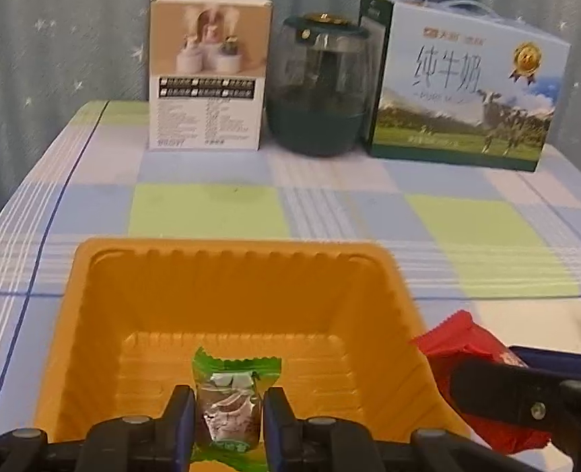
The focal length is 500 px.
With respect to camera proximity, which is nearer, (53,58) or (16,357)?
(16,357)

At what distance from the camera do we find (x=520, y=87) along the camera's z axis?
61.5cm

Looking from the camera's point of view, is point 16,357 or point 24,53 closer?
point 16,357

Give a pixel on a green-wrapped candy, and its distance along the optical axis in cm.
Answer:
(231,389), 14.1 cm

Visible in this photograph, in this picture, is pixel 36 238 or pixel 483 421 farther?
pixel 36 238

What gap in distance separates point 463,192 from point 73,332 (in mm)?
491

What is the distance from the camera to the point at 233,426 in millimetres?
134

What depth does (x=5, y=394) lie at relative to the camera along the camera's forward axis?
0.278 m

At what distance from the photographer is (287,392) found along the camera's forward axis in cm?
32.0

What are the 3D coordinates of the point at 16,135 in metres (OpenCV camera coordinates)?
(-0.472, -0.185, 0.775)

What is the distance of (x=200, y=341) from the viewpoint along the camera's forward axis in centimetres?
34.5

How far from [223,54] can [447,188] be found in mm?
308

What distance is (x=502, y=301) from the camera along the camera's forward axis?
0.431 m

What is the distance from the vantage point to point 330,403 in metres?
0.318

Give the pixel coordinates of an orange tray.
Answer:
[231, 261]

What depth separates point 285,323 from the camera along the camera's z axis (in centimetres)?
35.9

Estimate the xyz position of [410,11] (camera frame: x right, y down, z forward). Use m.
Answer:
(0.146, -0.266, 0.543)

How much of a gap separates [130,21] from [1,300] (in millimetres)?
520

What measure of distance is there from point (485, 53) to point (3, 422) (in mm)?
642
